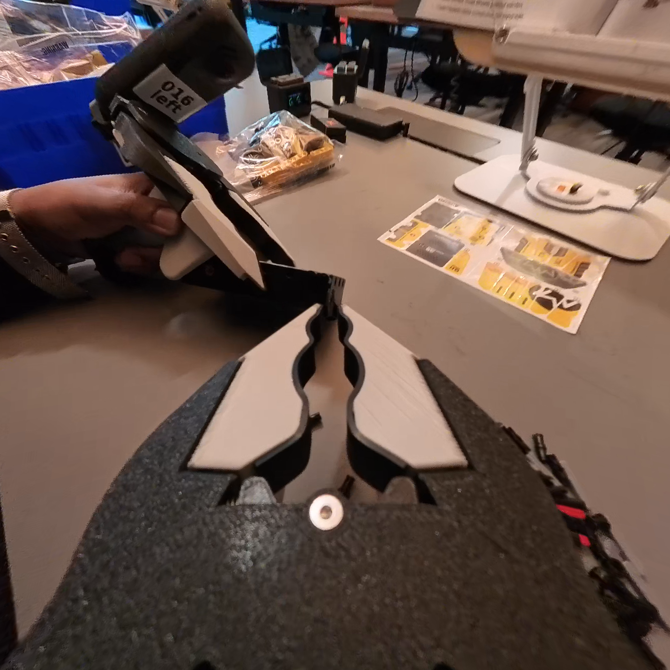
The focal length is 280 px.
Operator: What's the distance from my viewpoint to the blue bin at (54,123)?
[A] 0.175 m
[B] 0.294 m
Robot: [B] 0.294 m
Operator: More than 0.2 m between the camera and the sticker sheet at (496,264)?
[A] No
[B] Yes
Robot: [B] Yes
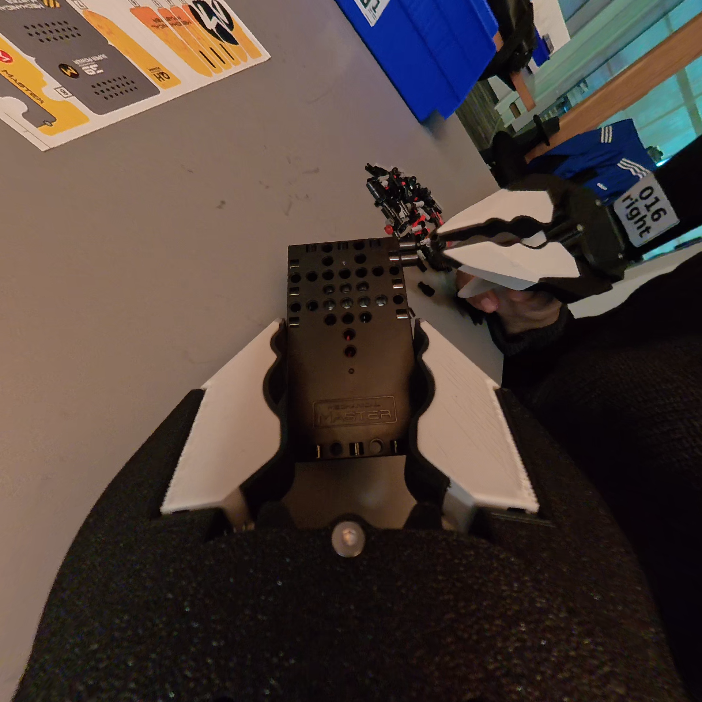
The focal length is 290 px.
Operator: What's the distance from my viewpoint to the spot at (119,701)?
[A] 0.288 m
[B] 0.036 m
[C] 0.145 m
[D] 0.073 m
Robot: [B] 0.036 m
Operator: More than 0.2 m between the camera and the grey table at (190,246)?
[A] No
[B] Yes
Robot: [A] No
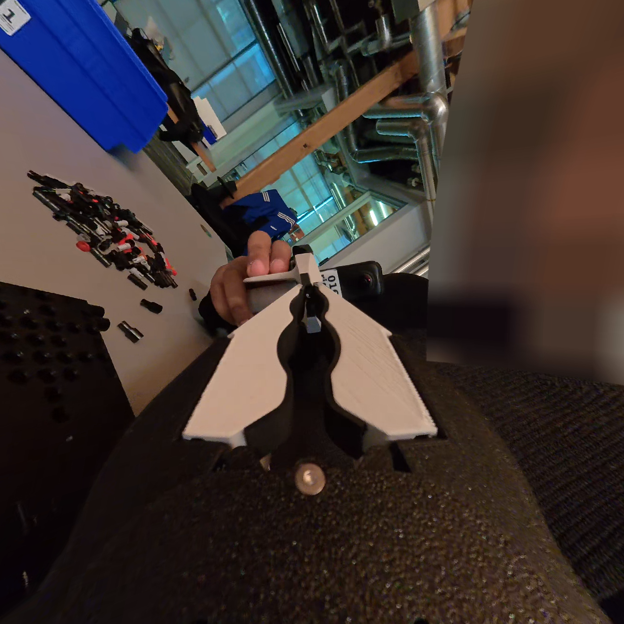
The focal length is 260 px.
Operator: What's the distance from my viewpoint to the pale table at (37,152)?
[A] 0.114 m
[B] 0.217 m
Robot: [B] 0.217 m
Operator: More than 0.2 m between the camera and the black perforated block at (44,354)?
[A] Yes
[B] No
Robot: [B] No
